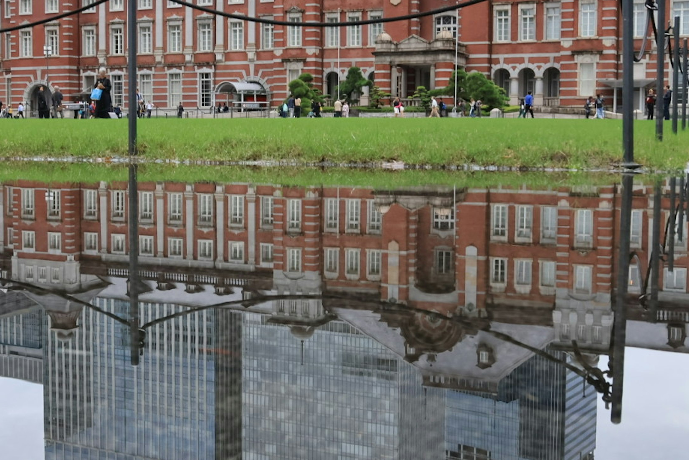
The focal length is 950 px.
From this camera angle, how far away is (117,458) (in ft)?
8.62

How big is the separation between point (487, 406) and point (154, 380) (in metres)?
1.08

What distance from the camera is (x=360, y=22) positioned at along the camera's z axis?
13.3m

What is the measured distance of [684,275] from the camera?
17.3ft

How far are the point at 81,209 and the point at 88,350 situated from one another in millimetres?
4727

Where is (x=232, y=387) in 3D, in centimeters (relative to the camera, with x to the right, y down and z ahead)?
(-37, 52, 313)

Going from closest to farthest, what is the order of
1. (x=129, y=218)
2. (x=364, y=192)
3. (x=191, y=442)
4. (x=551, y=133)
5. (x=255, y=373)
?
(x=191, y=442)
(x=255, y=373)
(x=129, y=218)
(x=364, y=192)
(x=551, y=133)

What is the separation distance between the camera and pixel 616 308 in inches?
175

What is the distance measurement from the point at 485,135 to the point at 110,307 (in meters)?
11.7

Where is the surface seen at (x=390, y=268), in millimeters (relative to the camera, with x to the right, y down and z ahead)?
(251, 213, 5314)

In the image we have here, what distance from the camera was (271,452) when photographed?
8.77ft

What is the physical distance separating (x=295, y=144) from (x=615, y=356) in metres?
10.2

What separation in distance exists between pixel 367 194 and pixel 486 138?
560cm

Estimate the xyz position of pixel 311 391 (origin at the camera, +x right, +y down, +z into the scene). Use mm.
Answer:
(-108, 513, 3066)

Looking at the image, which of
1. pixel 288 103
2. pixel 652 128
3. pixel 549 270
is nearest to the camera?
pixel 549 270

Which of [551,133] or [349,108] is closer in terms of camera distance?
[551,133]

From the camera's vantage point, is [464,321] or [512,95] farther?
[512,95]

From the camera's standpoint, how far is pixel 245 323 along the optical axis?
13.0 ft

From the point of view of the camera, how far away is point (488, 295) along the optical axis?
183 inches

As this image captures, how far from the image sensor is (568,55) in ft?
173

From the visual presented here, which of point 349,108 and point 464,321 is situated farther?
point 349,108

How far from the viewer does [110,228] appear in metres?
6.92

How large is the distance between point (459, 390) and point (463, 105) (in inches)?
1840
